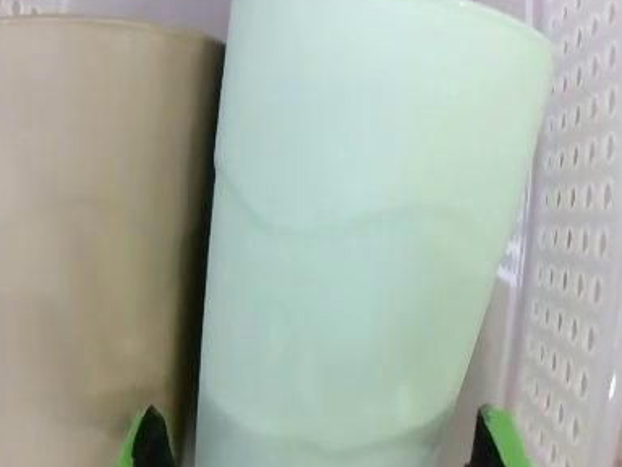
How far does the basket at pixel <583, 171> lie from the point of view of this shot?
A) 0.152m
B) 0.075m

A

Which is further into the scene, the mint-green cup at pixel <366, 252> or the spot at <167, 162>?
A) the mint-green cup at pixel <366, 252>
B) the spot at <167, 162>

B

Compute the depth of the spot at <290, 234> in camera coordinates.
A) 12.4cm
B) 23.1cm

A

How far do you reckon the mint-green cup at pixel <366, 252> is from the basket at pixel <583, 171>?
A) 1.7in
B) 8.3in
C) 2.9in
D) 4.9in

C

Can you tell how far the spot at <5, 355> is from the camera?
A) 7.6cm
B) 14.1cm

B

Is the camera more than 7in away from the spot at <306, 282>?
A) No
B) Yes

A

